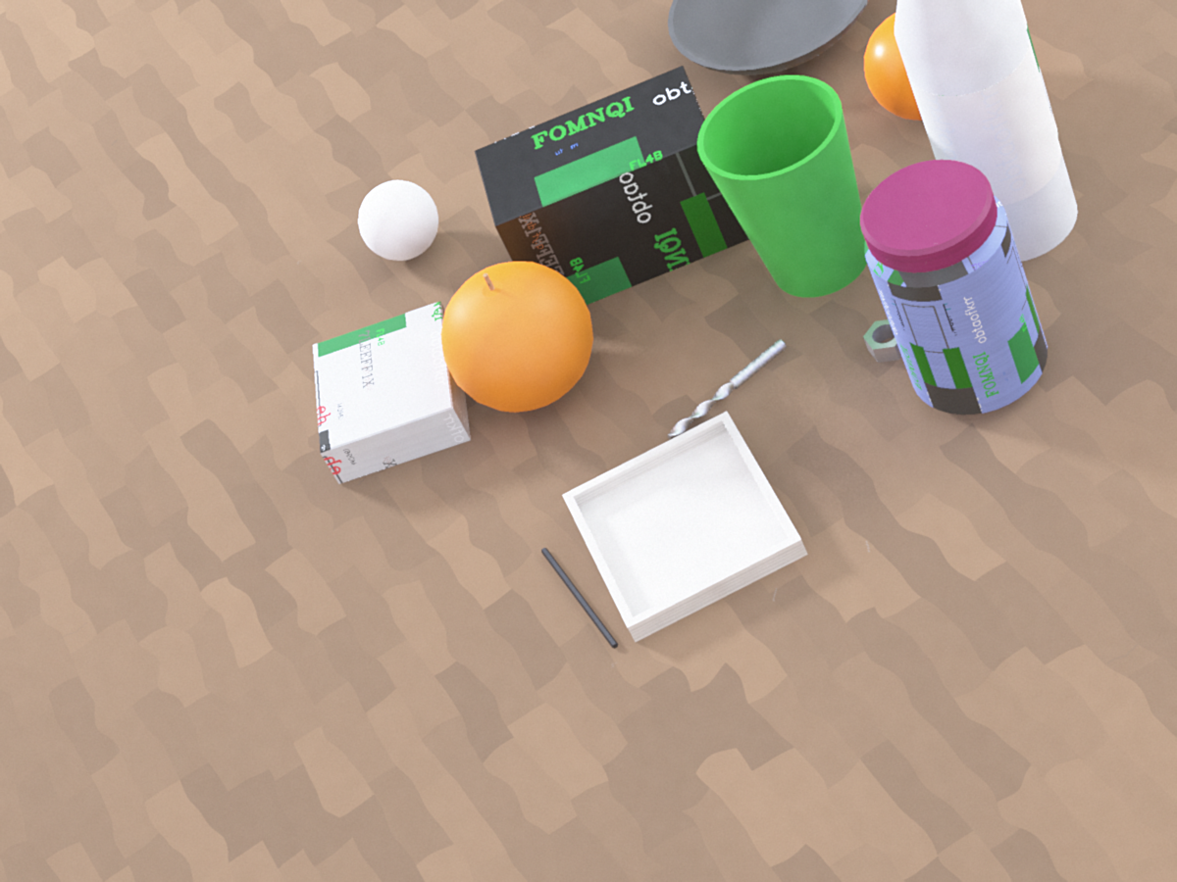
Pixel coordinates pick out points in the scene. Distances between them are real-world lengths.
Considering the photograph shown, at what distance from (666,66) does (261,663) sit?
0.441 metres

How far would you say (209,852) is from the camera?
4.224 ft

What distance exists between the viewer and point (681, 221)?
1426 mm

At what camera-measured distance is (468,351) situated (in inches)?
53.95

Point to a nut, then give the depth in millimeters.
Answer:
(879, 348), 1345 millimeters

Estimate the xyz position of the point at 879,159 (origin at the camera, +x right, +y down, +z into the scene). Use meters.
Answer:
(0.156, -0.151, 1.452)

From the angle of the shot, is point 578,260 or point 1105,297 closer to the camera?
point 1105,297

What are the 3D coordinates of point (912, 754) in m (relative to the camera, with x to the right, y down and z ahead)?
(0.142, 0.137, 1.189)

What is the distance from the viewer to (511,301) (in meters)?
1.367

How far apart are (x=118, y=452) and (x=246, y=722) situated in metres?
0.233

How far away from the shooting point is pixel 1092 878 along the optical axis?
1.118m

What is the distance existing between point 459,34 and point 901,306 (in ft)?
1.612

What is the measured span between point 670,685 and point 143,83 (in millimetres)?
667

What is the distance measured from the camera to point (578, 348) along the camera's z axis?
137.8 centimetres

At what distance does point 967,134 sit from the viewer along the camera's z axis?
4.287 feet

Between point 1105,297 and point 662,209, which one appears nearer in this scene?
point 1105,297

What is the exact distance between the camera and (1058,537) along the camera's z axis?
1.241m

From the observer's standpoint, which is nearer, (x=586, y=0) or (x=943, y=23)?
(x=943, y=23)
